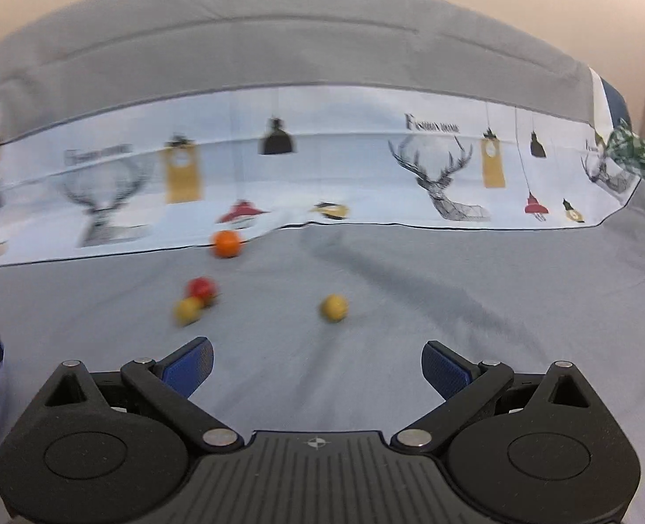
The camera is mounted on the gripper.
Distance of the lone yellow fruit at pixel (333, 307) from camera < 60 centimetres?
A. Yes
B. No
A
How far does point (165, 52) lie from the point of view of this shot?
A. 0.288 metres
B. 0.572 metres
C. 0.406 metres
C
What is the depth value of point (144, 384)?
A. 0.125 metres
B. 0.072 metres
B
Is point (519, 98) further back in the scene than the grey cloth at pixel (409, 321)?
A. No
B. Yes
B
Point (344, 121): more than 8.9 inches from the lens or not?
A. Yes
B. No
A
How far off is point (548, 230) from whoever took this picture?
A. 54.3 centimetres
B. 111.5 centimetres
A
